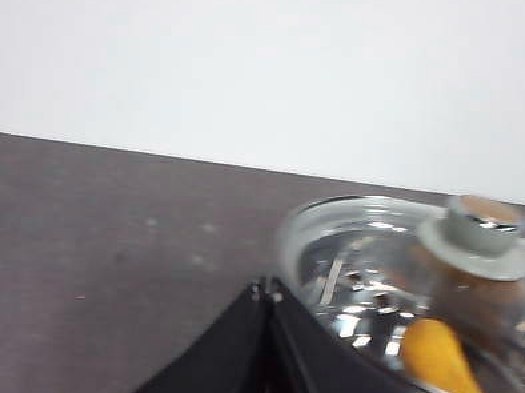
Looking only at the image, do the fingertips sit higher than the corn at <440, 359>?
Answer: Yes.
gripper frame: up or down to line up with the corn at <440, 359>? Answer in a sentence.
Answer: In the gripper frame, the vertical direction toward the corn at <440, 359> is down.
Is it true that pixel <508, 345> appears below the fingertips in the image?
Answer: Yes.
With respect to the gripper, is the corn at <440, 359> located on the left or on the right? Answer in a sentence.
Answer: In the photo, the corn at <440, 359> is found to the right of the gripper.
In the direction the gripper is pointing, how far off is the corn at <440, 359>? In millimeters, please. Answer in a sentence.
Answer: Moving straight along its axis, the tool tip reaches the level of the corn at <440, 359> after 220 millimeters.
